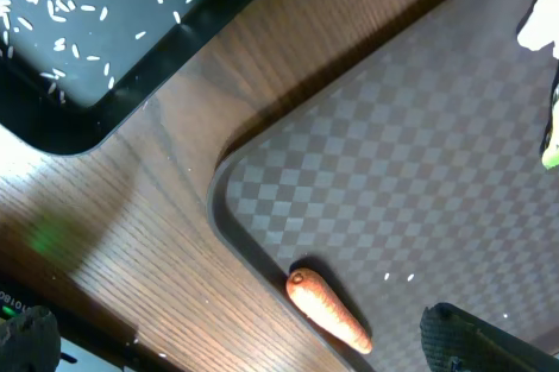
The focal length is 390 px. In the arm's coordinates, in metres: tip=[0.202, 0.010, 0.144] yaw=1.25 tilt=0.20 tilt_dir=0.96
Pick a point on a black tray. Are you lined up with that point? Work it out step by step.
Black tray: at (63, 128)
Going straight down, the gripper lands at: (186, 121)
Error right in the picture ≈ -0.064 m
Error up in the picture ≈ 0.006 m
Picture right, in the arm's axes = (cos(yaw), sin(yaw)) = (cos(1.25), sin(1.25)) = (0.315, 0.949)
Picture up, in the arm's axes = (-sin(yaw), cos(yaw)) = (-0.949, 0.315)
Move = error right × picture right + error up × picture up = -0.064 × (0.315, 0.949) + 0.006 × (-0.949, 0.315) = (-0.026, -0.059) m
Target = tip + move = (0.202, 0.010) + (-0.026, -0.059) = (0.176, -0.049) m
Length of the move = √((-0.026)² + (-0.059)²) = 0.064 m
Lined up (within 0.02 m)? 0.064 ≥ 0.02, so no
